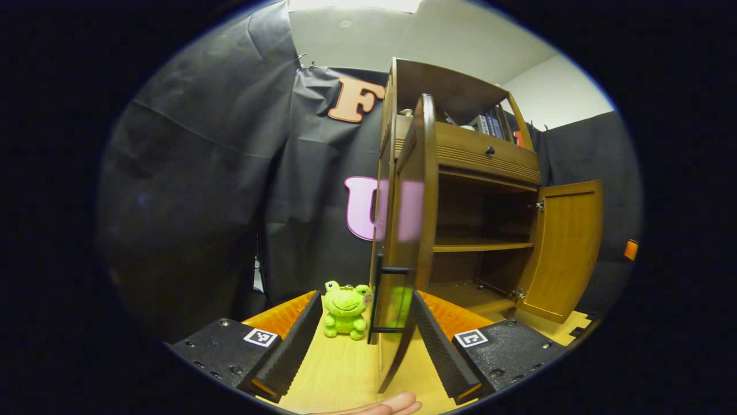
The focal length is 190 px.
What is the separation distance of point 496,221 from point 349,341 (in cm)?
78.5

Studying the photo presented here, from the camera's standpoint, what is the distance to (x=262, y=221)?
53.7 centimetres

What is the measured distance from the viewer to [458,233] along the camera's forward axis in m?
0.741

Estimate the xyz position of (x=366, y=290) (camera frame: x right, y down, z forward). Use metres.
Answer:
(-0.003, 0.272, 0.513)

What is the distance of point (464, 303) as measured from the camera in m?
0.572

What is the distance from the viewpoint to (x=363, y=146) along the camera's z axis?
773 mm

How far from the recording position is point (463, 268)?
0.787 meters

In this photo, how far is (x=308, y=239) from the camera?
2.287 feet

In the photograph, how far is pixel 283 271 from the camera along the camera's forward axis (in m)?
0.604

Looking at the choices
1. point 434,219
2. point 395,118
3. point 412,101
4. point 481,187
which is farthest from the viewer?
point 412,101

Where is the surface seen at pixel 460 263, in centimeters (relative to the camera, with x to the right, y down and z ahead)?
(45.6, 28.7, 78.4)

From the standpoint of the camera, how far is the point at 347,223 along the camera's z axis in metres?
0.768

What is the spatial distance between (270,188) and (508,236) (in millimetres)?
913

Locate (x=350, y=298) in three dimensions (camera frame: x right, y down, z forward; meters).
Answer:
(-0.047, 0.283, 0.469)

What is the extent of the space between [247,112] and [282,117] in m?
0.176

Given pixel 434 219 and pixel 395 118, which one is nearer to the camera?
pixel 434 219

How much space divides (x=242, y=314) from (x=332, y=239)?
0.501 metres

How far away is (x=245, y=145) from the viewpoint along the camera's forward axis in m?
0.390

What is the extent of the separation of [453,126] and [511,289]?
0.719 metres

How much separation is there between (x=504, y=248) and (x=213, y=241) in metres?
0.770

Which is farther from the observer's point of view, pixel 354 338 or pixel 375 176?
pixel 375 176

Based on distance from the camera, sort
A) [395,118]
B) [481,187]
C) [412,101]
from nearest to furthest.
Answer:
1. [395,118]
2. [481,187]
3. [412,101]

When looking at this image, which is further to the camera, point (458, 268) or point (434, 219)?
point (458, 268)
